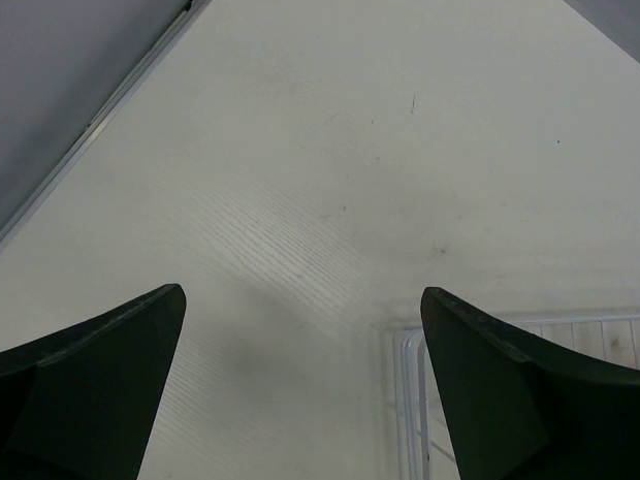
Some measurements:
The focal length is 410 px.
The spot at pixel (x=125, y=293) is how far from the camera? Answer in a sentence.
It's about 12.1 inches away.
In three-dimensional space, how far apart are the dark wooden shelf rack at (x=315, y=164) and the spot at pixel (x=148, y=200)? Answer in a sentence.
I don't see any dark wooden shelf rack in this image.
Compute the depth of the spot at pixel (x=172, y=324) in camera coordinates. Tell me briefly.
Around 5.4 inches.
